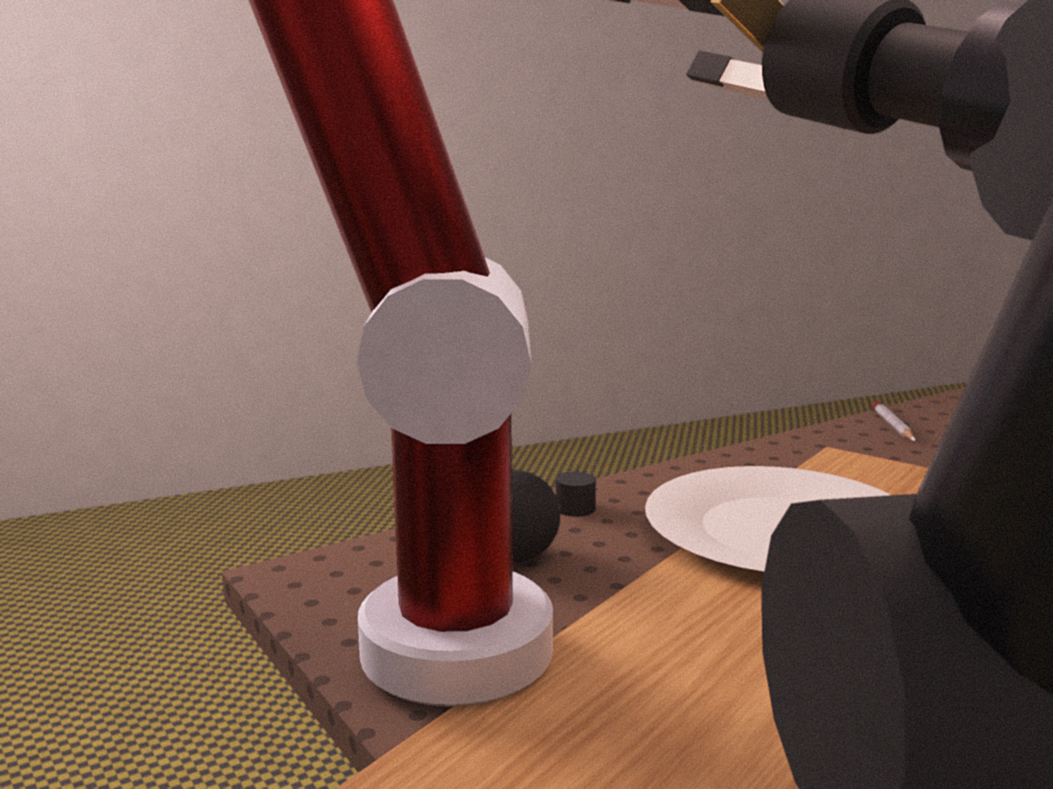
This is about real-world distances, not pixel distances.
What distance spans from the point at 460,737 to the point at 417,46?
281.9 cm

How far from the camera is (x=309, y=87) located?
50.8cm

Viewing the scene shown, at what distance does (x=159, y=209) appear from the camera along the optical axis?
292.0cm

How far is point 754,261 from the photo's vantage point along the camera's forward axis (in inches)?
147.63

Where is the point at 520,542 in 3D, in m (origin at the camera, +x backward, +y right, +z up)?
(-0.729, -0.004, -0.104)

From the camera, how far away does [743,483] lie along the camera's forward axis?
0.874 metres

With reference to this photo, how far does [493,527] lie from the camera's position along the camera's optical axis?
582 mm

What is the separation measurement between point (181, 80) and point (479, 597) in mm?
2635

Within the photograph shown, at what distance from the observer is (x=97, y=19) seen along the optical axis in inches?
107.81

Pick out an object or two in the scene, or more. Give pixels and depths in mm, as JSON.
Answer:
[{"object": "pencil", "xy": [892, 420], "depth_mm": 1051}]

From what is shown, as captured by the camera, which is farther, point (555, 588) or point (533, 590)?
point (555, 588)

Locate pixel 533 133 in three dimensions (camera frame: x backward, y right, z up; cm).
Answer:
(-329.4, 2.1, 82.6)

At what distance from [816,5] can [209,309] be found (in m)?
2.771

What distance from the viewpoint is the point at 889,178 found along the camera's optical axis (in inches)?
153.10

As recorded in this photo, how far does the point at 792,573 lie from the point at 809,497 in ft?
1.897

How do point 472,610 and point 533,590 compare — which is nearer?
point 472,610

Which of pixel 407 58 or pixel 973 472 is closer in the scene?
pixel 973 472

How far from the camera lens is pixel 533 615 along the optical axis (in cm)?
60.7
